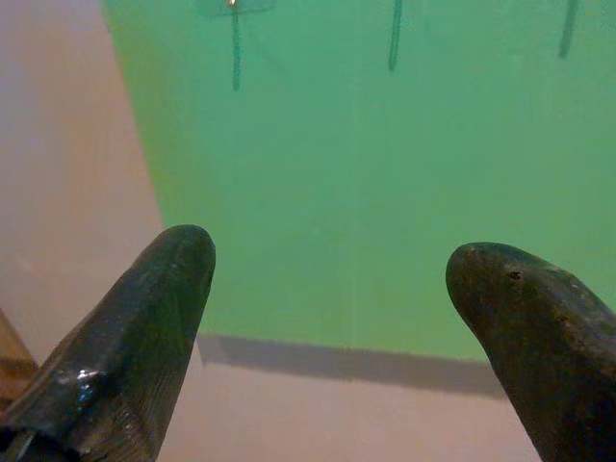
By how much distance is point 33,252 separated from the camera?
361mm

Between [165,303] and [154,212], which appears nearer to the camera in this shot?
[165,303]

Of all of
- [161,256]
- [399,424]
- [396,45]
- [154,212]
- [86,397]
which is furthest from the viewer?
[399,424]

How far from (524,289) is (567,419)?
22 mm

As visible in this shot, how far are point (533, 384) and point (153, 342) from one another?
0.068m

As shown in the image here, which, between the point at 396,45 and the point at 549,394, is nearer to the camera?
the point at 549,394

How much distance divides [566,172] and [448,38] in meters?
0.113

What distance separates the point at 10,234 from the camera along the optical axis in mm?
355

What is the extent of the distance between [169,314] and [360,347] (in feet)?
0.951

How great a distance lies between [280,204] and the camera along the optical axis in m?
0.286

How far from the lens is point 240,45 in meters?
0.242

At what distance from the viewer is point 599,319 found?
63 millimetres

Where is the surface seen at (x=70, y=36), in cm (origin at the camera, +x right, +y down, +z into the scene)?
(-15.8, -12.7, 25.8)

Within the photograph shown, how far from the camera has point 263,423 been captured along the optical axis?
429mm

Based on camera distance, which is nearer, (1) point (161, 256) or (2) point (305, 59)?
(1) point (161, 256)

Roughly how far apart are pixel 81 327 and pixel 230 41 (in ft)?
0.730

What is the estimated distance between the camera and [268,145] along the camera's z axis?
268mm

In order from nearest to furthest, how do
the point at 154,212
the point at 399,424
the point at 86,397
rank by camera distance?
the point at 86,397, the point at 154,212, the point at 399,424

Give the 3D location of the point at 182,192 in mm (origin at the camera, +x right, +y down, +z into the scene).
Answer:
(-95, -26, 295)

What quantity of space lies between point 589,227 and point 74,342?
29.9 cm

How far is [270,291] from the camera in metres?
0.324

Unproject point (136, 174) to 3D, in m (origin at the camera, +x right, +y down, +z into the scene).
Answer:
(-0.133, -0.040, 0.299)

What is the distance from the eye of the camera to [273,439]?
17.32 inches
